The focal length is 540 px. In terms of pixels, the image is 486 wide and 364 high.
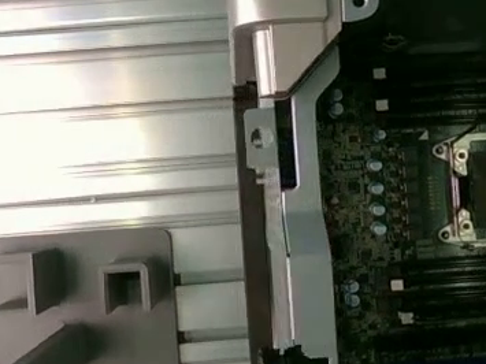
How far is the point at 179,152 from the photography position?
14.75 inches

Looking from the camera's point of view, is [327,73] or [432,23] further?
[432,23]

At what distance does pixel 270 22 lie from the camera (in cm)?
20.8

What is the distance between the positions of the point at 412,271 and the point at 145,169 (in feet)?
0.628

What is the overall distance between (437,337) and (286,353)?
0.731 ft

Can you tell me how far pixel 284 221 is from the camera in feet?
0.713

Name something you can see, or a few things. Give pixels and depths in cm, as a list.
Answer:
- grey fixture (25, 311): 35.4 cm

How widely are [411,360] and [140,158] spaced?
0.227 m

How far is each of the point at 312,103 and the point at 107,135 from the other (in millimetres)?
195

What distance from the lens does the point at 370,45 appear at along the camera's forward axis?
331mm

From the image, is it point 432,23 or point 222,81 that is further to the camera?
point 222,81

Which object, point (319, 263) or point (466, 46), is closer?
point (319, 263)

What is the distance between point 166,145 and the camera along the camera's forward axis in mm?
375

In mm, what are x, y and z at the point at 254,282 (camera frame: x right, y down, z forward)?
(7, 66, 356)

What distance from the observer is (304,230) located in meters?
0.212

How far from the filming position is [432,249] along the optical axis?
0.355 m

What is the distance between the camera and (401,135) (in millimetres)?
357

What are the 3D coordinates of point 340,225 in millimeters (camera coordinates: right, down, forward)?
(64, 28, 355)
